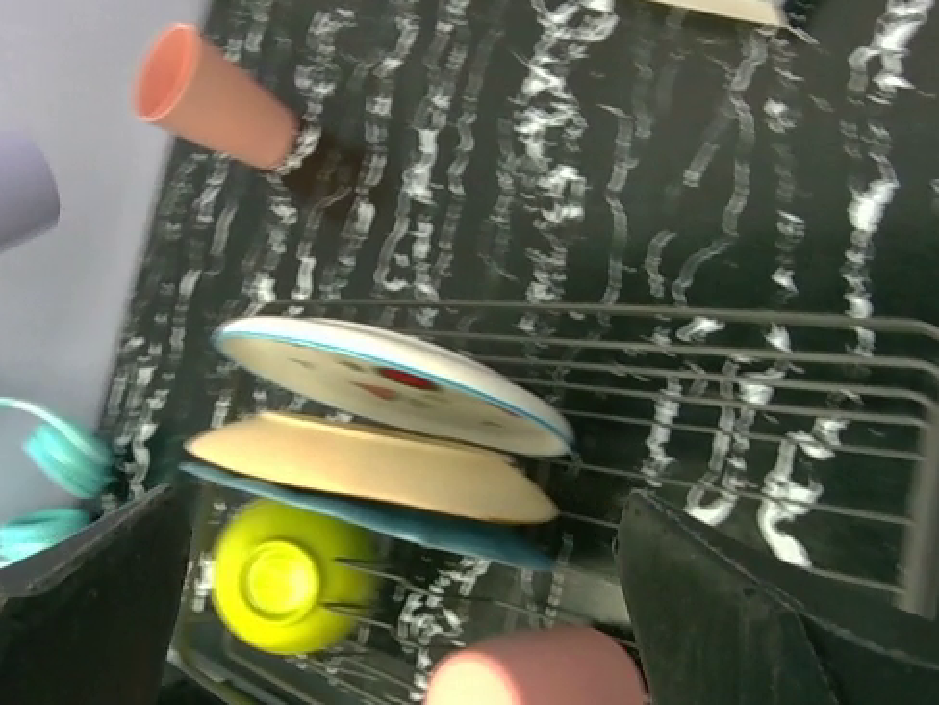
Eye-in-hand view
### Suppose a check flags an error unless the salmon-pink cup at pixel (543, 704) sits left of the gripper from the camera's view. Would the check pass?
no

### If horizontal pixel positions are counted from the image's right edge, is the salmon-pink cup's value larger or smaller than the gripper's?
smaller

